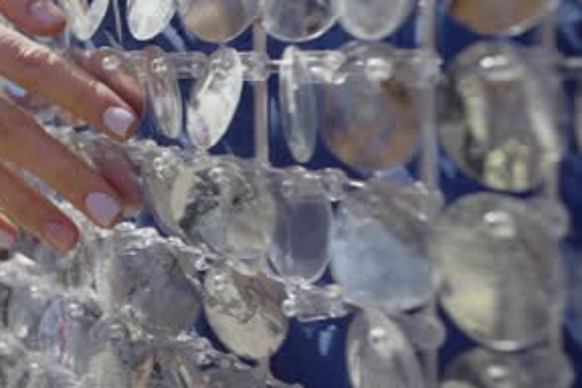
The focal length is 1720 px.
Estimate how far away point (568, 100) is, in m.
0.738
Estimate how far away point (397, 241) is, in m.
0.796
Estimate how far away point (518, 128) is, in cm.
73.8
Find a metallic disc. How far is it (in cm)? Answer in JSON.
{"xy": [498, 271], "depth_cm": 74.5}
